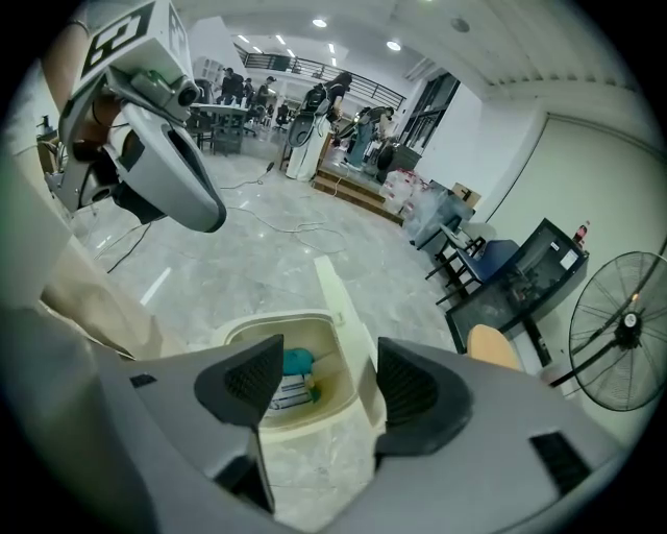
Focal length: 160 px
Is the point at [237, 290] in front of the point at [448, 215], as seen from the camera? -> yes
In three-dimensional space, how far apart are the point at [238, 128] and the point at [415, 139]? Use a full sentence. -> Between the point at [238, 128] and the point at [415, 139], the distance is 480 centimetres.
Give me the depth of the point at [415, 139]. Use a full sentence. -> The camera is separated from the point at [415, 139] by 374 centimetres.
closer one? the point at [248, 184] / the point at [394, 285]
Use a full sentence. -> The point at [248, 184] and the point at [394, 285] differ in depth, and the closer of them is the point at [394, 285].
Tell me how far into the scene the point at [191, 253] sits, measured from the camera. Use a full sentence. -> The range from the camera to the point at [191, 253] is 70 centimetres.
Checking: how far is the point at [238, 128] from my camera right now? Use a full sentence. -> The range from the camera to the point at [238, 128] is 191 centimetres.
Checking: how far is the point at [237, 290] from the point at [394, 285]? Use a full sentence. -> The real-world distance between the point at [237, 290] and the point at [394, 285] is approximately 106 centimetres.
